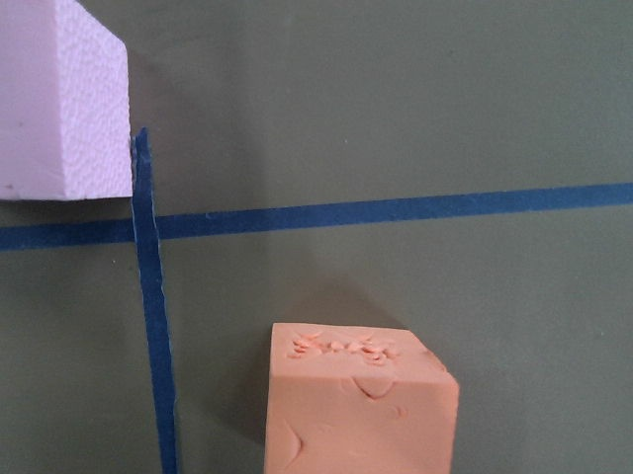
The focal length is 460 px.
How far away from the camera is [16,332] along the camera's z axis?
7.54 inches

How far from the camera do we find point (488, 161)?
200mm

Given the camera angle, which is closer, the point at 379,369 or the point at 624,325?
the point at 379,369

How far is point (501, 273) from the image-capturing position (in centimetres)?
20.6

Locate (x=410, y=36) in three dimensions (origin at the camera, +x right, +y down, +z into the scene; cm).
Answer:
(3.9, -8.5, 19.2)

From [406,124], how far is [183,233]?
0.345 feet

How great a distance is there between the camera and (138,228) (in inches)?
7.52

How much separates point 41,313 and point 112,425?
0.187ft

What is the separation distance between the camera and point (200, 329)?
198 millimetres

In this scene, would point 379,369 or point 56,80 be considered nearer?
point 56,80

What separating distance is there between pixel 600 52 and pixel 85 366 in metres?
0.26

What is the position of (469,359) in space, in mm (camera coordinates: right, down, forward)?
(70, 55, 209)

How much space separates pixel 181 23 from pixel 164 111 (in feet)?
0.12

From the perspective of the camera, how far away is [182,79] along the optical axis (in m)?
0.19

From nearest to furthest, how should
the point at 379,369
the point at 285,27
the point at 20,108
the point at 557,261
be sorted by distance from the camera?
1. the point at 20,108
2. the point at 379,369
3. the point at 285,27
4. the point at 557,261

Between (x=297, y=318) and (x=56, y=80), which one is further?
(x=297, y=318)

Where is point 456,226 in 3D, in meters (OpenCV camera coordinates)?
(0.062, -0.005, 0.202)

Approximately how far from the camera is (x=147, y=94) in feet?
0.61

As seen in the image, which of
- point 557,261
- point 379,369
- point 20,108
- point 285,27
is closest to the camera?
point 20,108

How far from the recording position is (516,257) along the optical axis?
206mm

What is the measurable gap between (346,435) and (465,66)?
0.506 feet

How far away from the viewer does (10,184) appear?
0.421 ft

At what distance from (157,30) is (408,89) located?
0.10 m
